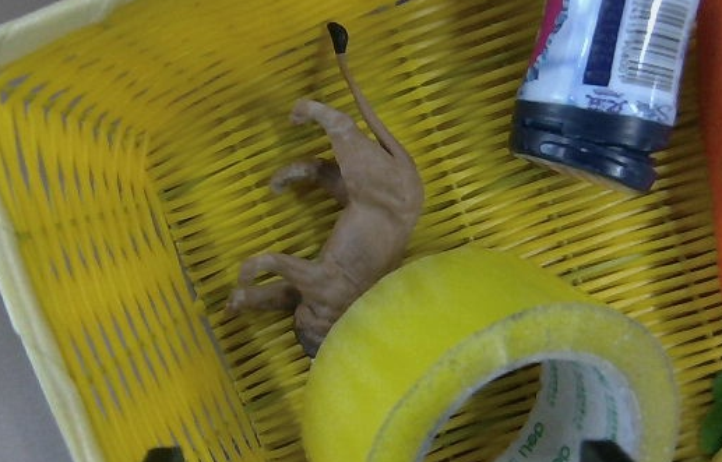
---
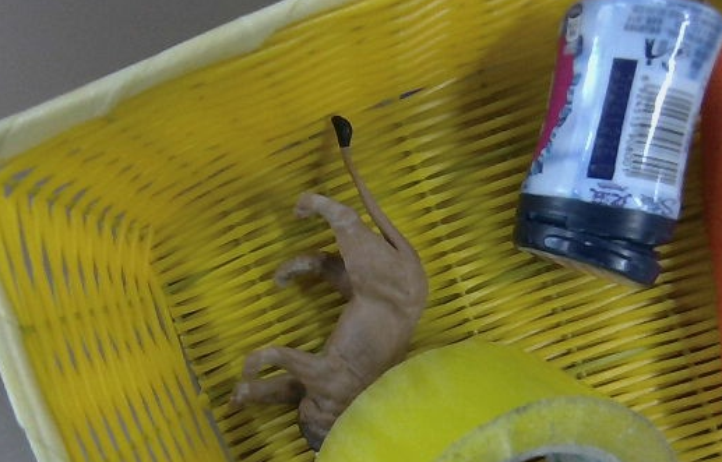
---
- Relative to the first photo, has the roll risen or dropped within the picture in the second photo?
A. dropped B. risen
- A.
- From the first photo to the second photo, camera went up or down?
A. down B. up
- B.
